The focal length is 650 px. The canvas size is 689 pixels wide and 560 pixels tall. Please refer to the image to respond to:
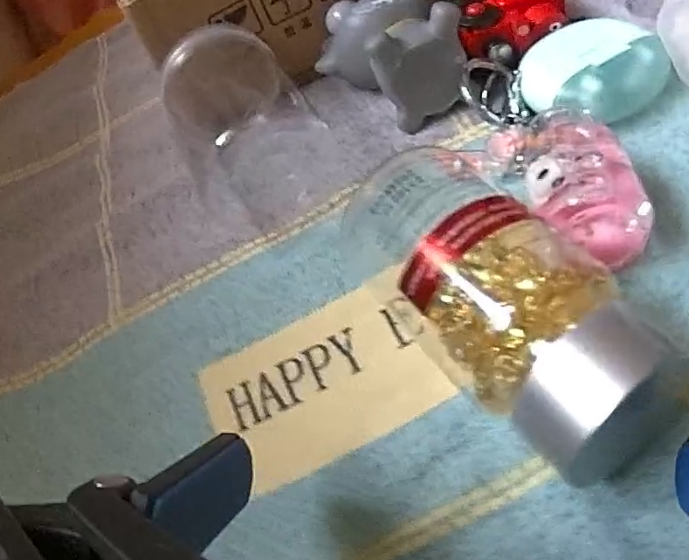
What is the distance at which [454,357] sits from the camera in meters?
0.15

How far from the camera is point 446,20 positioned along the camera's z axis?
0.730 feet

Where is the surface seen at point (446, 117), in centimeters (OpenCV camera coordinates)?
(3.9, -6.4, 24.8)

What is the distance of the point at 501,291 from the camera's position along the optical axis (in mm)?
144

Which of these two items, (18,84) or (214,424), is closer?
(214,424)

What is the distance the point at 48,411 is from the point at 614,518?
0.648ft

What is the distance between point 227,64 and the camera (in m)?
0.27

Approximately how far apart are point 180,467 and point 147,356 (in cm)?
11.6

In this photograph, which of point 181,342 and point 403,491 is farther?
point 181,342

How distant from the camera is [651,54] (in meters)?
0.21

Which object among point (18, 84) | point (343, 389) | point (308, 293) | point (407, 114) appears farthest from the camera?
point (18, 84)

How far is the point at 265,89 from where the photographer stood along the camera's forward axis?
28.9 cm

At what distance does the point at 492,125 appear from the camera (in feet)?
0.76

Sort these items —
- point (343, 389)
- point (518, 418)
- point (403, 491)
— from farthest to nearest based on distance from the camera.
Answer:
point (343, 389) > point (403, 491) > point (518, 418)

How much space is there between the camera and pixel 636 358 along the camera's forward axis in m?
0.12

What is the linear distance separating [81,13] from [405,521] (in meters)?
0.91

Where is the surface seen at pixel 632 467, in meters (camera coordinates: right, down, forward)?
(0.069, 0.046, 0.143)

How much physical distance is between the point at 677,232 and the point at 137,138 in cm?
26.1

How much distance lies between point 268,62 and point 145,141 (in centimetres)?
8.2

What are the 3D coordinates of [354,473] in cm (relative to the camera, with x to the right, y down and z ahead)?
(0.2, 5.2, 17.1)

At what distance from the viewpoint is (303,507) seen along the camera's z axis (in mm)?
170

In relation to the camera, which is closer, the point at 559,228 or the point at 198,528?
the point at 198,528

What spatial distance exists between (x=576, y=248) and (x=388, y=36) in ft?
0.38
